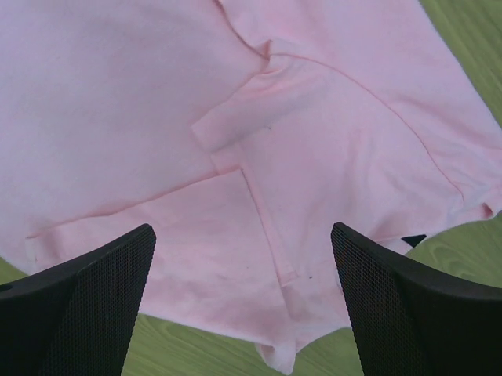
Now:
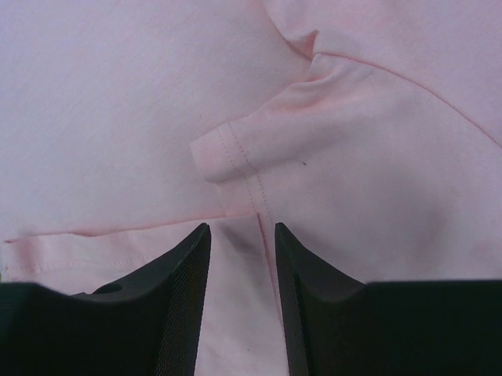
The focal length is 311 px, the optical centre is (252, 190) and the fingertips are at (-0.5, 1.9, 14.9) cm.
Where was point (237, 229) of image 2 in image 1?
[229, 182]
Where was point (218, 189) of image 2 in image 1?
[212, 156]
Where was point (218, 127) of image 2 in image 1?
[208, 111]
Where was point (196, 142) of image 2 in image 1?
[195, 125]
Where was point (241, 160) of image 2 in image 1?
[232, 132]
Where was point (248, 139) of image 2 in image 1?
[233, 117]
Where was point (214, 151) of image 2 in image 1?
[211, 129]
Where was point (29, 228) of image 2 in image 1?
[42, 222]
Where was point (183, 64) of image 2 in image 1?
[170, 67]
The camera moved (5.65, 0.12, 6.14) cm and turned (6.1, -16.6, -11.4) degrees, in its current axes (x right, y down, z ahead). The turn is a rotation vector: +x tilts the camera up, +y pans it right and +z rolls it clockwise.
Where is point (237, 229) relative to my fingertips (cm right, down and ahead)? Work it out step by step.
Same point in image 1: (229, 182)
Lens distortion: small
Corrected for the turn = (229, 182) rotated by (-6.1, 16.6, 11.4) degrees = (318, 220)
Disparity in x = 318 - 237 = 81 px
Pixels from centre = 318 - 252 = 66 px
Depth = (focal length · move right - pixels from centre · move ahead) / disparity = (311 · 5.65 - 66 · 6.14) / 81 = (1757.15 - 405.24) / 81 = 1351.91 / 81 = 16.7 cm
Right of the camera = (x - centre x) · depth / focal length = (237 - 252) · 16.7 / 311 = -0.8 cm
Down from the camera = (y - centre y) · depth / focal length = (229 - 190) · 16.7 / 311 = 2.1 cm
Offset = (right, down, depth) - fingertips = (-0.8, 2.1, 16.7) - (-0.5, 1.9, 14.9) = (-0.3, 0.2, 1.8) cm
Between the fingers? maybe
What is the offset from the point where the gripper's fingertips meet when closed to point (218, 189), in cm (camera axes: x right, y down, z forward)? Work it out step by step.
Same point in image 1: (212, 156)
Lens distortion: small
Corrected for the turn = (212, 156) rotated by (-6.1, 16.6, 11.4) degrees = (306, 191)
Disparity in x = 306 - 218 = 88 px
Pixels from centre = 306 - 252 = 54 px
Depth = (focal length · move right - pixels from centre · move ahead) / disparity = (311 · 5.65 - 54 · 6.14) / 88 = (1757.15 - 331.56) / 88 = 1425.59 / 88 = 16.2 cm
Right of the camera = (x - centre x) · depth / focal length = (218 - 252) · 16.2 / 311 = -1.8 cm
Down from the camera = (y - centre y) · depth / focal length = (189 - 190) · 16.2 / 311 = -0.1 cm
Offset = (right, down, depth) - fingertips = (-1.8, -0.1, 16.2) - (-0.5, 1.9, 14.9) = (-1.3, -2.0, 1.3) cm
Between the fingers? no
